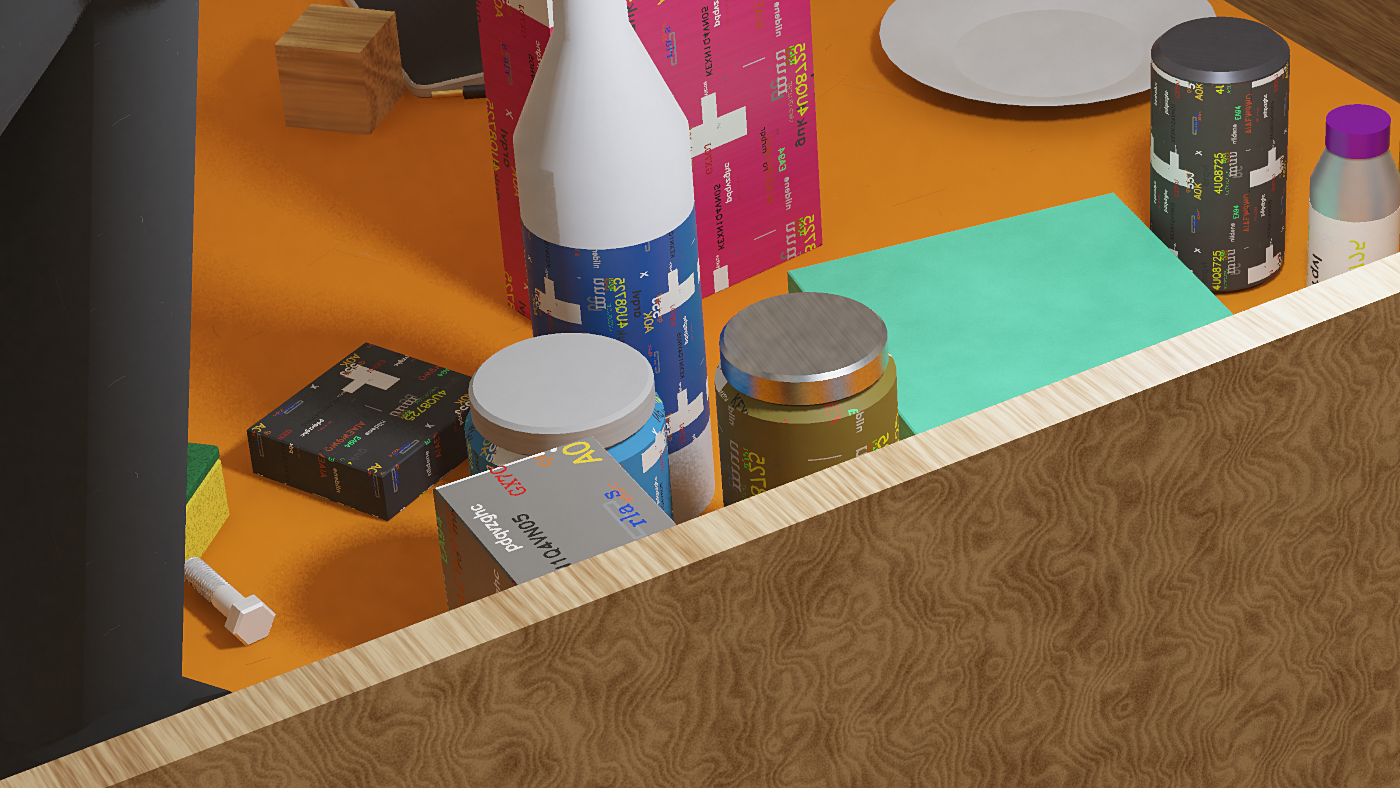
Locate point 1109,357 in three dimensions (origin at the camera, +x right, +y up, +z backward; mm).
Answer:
(189, 17, -1646)

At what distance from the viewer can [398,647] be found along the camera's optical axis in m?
1.043

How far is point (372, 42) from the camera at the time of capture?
1934mm

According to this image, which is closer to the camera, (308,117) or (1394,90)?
(308,117)

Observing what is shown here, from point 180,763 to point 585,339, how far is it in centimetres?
53.1

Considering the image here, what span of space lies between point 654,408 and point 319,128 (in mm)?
521

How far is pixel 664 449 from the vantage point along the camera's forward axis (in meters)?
1.495

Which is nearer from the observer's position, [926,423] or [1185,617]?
[1185,617]

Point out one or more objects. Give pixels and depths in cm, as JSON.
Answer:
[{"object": "can", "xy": [1220, 149], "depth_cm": 170.2}, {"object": "bolt", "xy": [230, 602], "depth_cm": 155.7}]

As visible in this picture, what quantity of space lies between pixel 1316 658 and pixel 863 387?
28.5 cm

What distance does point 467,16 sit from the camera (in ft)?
6.700

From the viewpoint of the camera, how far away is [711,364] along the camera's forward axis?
1725 mm

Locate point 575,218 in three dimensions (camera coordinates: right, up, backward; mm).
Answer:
(-53, 75, -1519)

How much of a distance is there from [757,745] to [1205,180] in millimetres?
670

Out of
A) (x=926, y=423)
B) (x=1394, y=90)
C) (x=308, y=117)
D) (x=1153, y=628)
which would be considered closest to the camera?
(x=1153, y=628)

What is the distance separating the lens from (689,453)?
159.6cm

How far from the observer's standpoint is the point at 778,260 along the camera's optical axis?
1798 mm

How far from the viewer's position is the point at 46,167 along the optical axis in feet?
3.912
